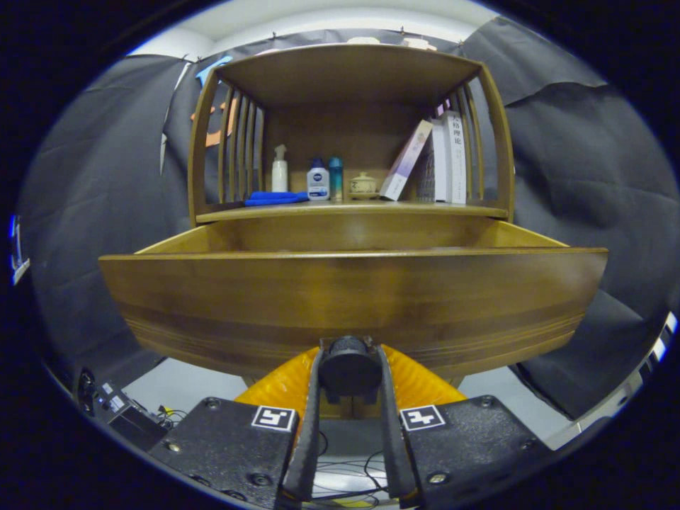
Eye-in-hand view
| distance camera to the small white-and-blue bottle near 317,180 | 59.3 centimetres |
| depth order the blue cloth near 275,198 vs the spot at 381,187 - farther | the spot at 381,187 |
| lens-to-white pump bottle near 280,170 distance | 58.5 centimetres |
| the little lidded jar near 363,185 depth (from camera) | 55.8 centimetres |
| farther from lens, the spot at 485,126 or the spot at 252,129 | the spot at 485,126 |
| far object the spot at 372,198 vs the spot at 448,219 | the spot at 372,198 |
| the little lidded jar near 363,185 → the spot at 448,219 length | 27.3 centimetres |
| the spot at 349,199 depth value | 64.2 centimetres |
